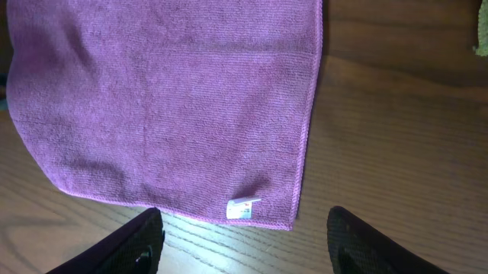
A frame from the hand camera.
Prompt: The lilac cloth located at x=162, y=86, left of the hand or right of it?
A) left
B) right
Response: A)

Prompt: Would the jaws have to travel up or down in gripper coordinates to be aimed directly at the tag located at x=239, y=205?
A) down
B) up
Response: A)

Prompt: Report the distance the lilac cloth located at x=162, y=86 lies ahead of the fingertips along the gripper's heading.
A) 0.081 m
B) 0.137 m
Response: B)

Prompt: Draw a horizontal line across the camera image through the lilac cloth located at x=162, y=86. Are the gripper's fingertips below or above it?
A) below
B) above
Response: A)

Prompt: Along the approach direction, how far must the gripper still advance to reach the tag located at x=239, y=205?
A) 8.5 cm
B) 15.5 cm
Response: A)

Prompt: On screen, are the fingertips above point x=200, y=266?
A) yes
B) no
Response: A)

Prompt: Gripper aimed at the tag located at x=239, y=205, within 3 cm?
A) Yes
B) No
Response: B)

